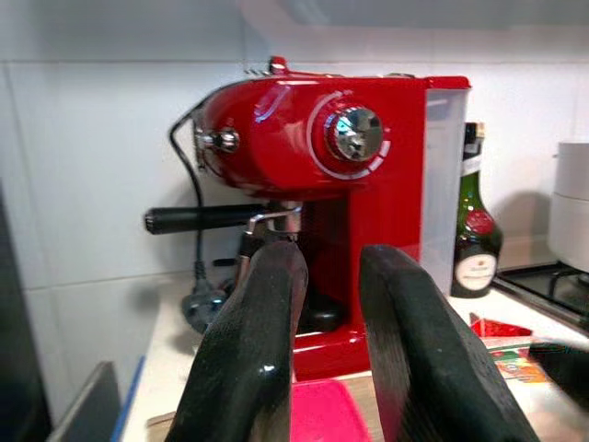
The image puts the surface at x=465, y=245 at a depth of fifty-one centimetres.
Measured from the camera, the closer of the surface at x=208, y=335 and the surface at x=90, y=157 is the surface at x=208, y=335.
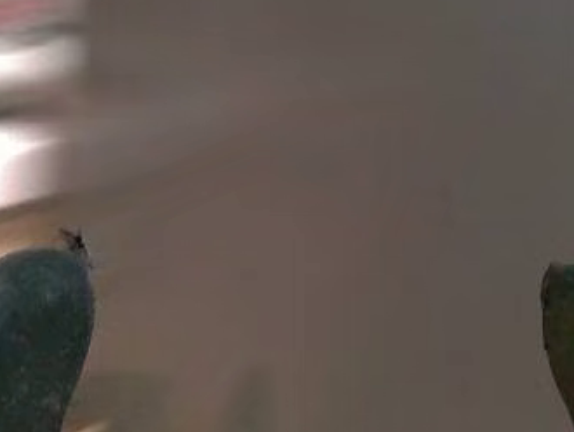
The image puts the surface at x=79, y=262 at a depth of nine centimetres.
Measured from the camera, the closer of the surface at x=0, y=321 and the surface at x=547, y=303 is the surface at x=0, y=321.
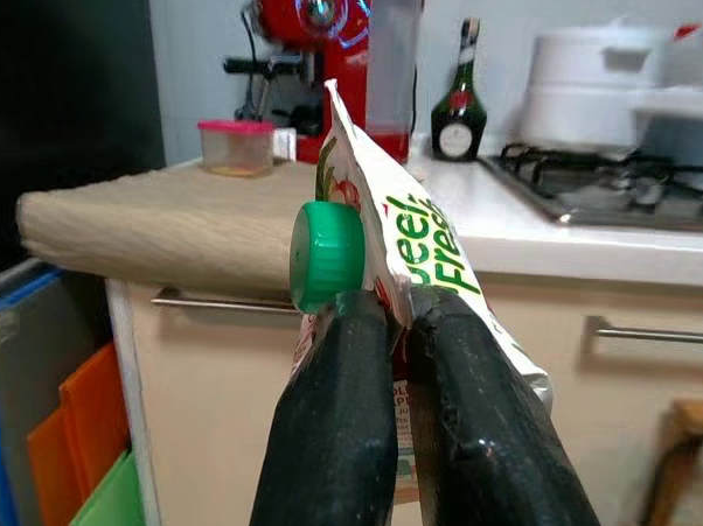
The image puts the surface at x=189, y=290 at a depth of forty-eight centimetres.
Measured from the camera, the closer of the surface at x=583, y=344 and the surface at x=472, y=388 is the surface at x=472, y=388.
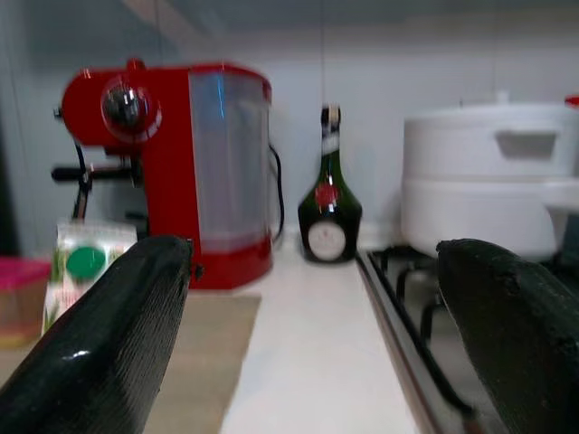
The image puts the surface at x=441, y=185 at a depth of forty-three centimetres.
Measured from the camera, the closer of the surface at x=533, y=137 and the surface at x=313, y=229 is the surface at x=533, y=137.
